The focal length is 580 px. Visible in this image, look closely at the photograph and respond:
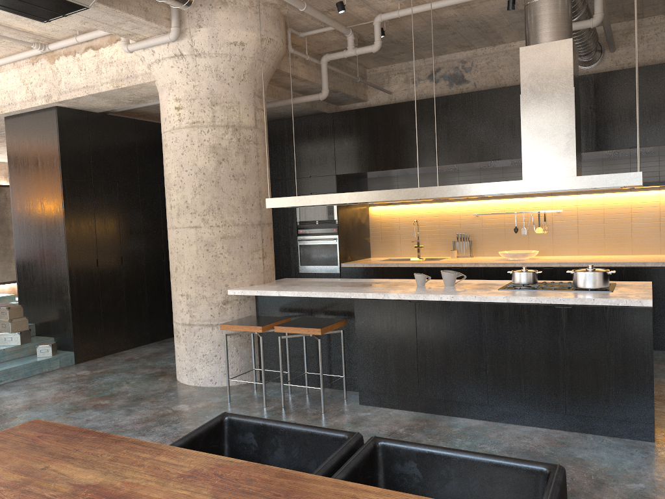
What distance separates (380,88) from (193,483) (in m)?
7.07

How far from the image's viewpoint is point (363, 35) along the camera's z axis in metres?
7.06

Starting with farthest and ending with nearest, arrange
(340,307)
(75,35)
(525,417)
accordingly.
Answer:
(75,35) → (340,307) → (525,417)

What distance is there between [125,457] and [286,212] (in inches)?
253

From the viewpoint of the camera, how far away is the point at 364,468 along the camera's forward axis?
6.77 ft

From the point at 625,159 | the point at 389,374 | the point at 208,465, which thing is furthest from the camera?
the point at 625,159

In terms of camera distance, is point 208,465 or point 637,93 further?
point 637,93

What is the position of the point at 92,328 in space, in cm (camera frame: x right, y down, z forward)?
(-292, 96, 701)

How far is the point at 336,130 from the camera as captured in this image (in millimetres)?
7851

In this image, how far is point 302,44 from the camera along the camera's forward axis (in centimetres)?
686

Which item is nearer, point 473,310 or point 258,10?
point 473,310

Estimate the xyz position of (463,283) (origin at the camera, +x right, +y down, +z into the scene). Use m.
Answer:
(1.15, 0.30, 5.06)

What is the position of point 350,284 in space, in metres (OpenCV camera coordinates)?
(0.17, 0.33, 5.42)

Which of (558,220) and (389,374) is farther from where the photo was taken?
(558,220)

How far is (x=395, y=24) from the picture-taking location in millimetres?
6704

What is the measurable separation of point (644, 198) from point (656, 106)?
1.39 meters

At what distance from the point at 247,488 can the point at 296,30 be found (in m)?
5.40

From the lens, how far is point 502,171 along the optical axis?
7808 millimetres

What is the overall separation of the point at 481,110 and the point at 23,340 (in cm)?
598

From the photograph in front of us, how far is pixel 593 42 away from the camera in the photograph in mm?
6368

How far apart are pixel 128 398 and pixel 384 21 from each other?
4702 millimetres

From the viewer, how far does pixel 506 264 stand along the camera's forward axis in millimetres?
6896

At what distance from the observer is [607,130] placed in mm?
6256
